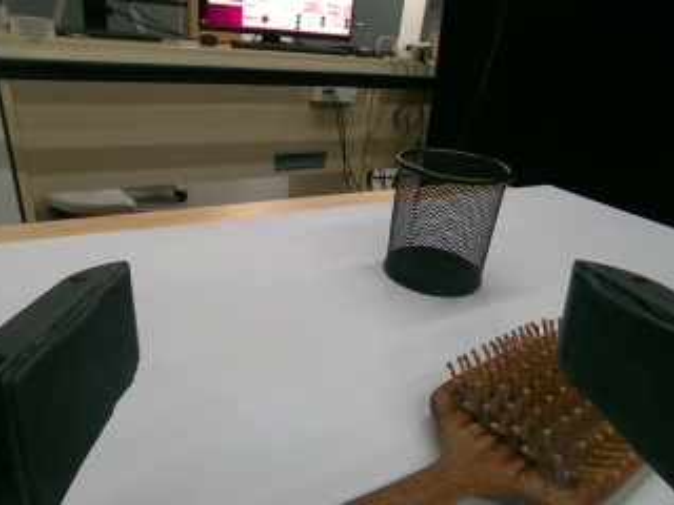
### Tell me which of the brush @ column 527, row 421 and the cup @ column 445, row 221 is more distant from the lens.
the cup

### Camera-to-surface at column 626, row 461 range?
21.1 centimeters

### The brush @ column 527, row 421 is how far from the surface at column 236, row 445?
13.5 centimeters

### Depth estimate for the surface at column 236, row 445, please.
21.3 centimeters

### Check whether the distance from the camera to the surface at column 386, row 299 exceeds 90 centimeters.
no

